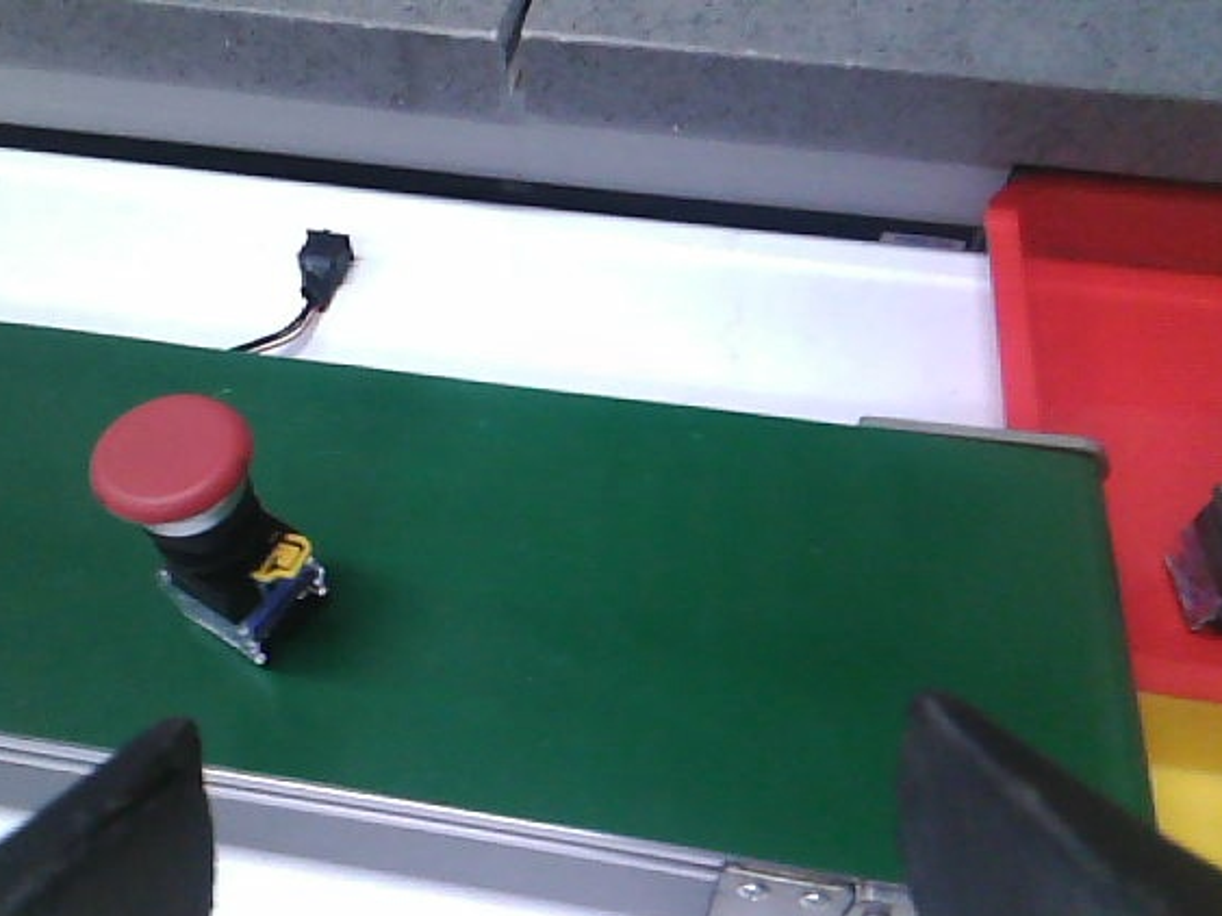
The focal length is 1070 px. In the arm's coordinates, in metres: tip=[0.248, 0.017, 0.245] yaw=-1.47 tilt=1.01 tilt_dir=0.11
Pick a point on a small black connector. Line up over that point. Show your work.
Small black connector: pixel (315, 270)
Going straight down, the gripper lands: below the image
Offset right in the image ≈ -0.111 m
Offset up in the image ≈ 0.334 m
Image right, in the arm's axes = (cos(yaw), sin(yaw)) = (cos(-1.47), sin(-1.47)) = (0.101, -0.995)
Image up, in the arm's axes = (-sin(yaw), cos(yaw)) = (0.995, 0.101)
Move = offset right × image right + offset up × image up = -0.111 × (0.101, -0.995) + 0.334 × (0.995, 0.101) = (0.321, 0.144) m
New position = tip + move = (0.248, 0.017) + (0.321, 0.144) = (0.569, 0.161) m
Distance to move = √(0.321² + 0.144²) = 0.352 m
Already lined up (within 0.02 m)? 0.352 ≥ 0.02, so no
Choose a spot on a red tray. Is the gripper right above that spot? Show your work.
Red tray: pixel (1114, 415)
Going straight down, the gripper lands: below the image
Offset right in the image ≈ 0.224 m
Offset up in the image ≈ 0.246 m
Image right, in the arm's axes = (cos(yaw), sin(yaw)) = (cos(-1.47), sin(-1.47)) = (0.101, -0.995)
Image up, in the arm's axes = (-sin(yaw), cos(yaw)) = (0.995, 0.101)
Move = offset right × image right + offset up × image up = 0.224 × (0.101, -0.995) + 0.246 × (0.995, 0.101) = (0.267, -0.198) m
New position = tip + move = (0.248, 0.017) + (0.267, -0.198) = (0.515, -0.181) m
Distance to move = √(0.267² + (-0.198)²) = 0.332 m
Lined up (within 0.02 m)? 0.332 ≥ 0.02, so no
